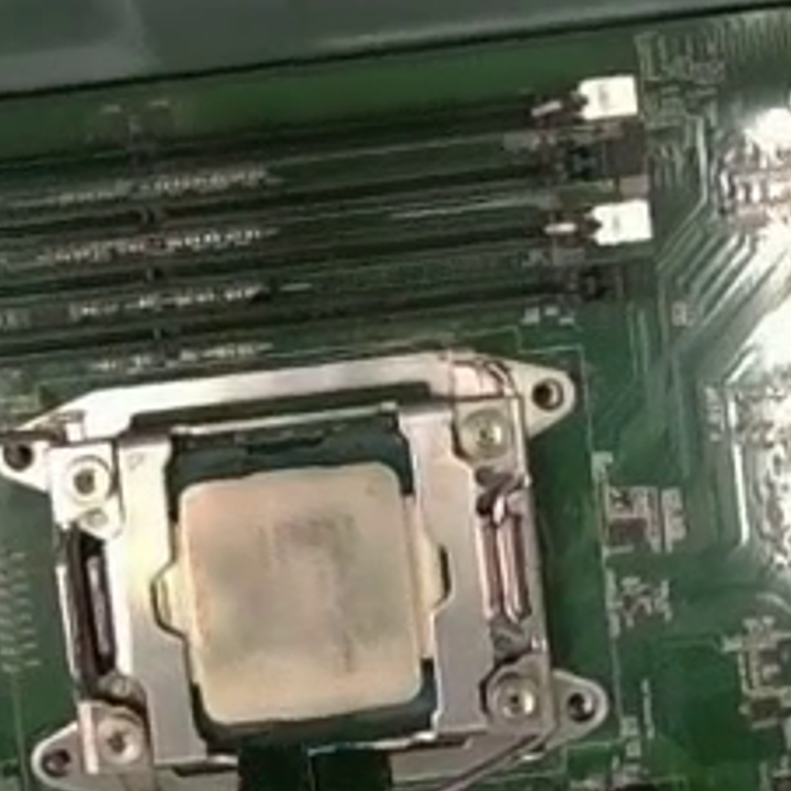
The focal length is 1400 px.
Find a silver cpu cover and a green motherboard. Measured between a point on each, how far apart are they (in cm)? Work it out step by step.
Silver cpu cover: at (334, 600), depth ≈ 23.9 cm
Green motherboard: at (785, 257), depth ≈ 24.4 cm
Difference across the image ≈ 9.9 cm
Depth difference = 24.4 - 23.9 = 0.5 cm
Straight-line distance = √(difference across the image² + depth difference²) = √(9.9² + 0.5²) = 9.9 cm
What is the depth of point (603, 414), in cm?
24.5
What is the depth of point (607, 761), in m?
0.247
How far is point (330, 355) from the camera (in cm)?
24.4
